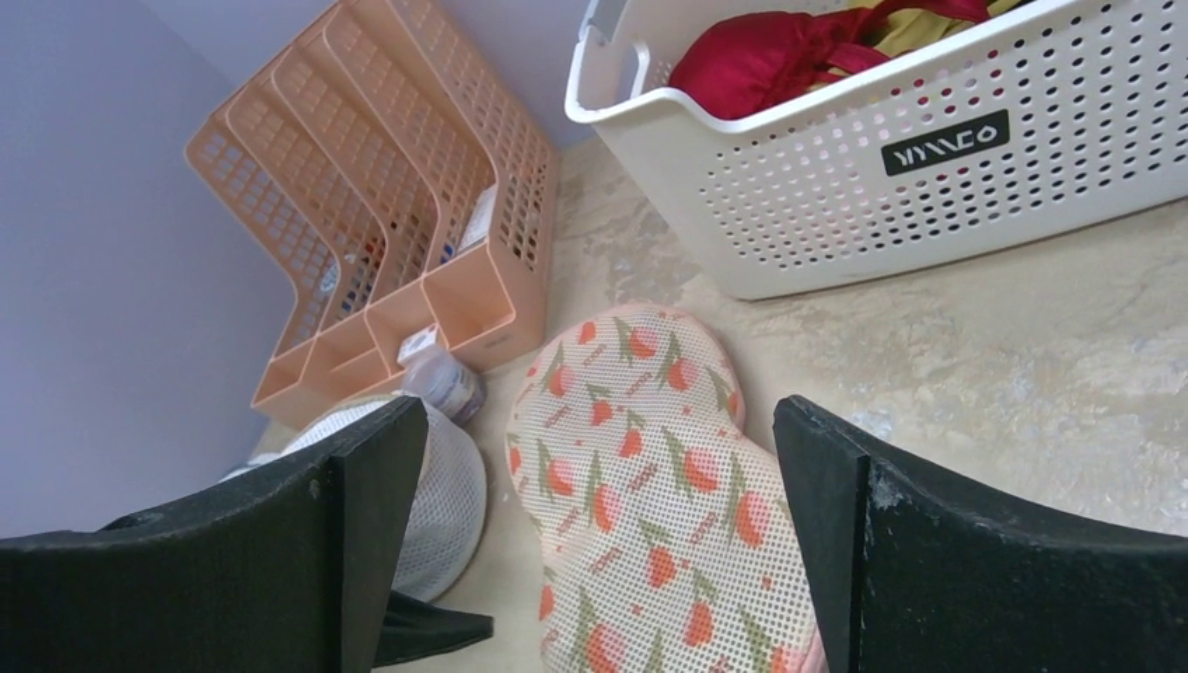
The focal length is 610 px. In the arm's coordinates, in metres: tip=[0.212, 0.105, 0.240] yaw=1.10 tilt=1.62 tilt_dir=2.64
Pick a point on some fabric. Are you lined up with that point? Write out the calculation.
Fabric: pixel (674, 595)
Where the gripper would land, going straight down: (859, 644)
Error right in the picture ≈ -0.081 m
Error up in the picture ≈ 0.028 m
Picture right, in the arm's axes = (cos(yaw), sin(yaw)) = (cos(1.10), sin(1.10)) = (0.454, 0.891)
Picture up, in the arm's axes = (-sin(yaw), cos(yaw)) = (-0.891, 0.454)
Move = error right × picture right + error up × picture up = -0.081 × (0.454, 0.891) + 0.028 × (-0.891, 0.454) = (-0.062, -0.059) m
Target = tip + move = (0.212, 0.105) + (-0.062, -0.059) = (0.150, 0.046) m
Length of the move = √((-0.062)² + (-0.059)²) = 0.086 m
Lined up (within 0.02 m)? 0.086 ≥ 0.02, so no
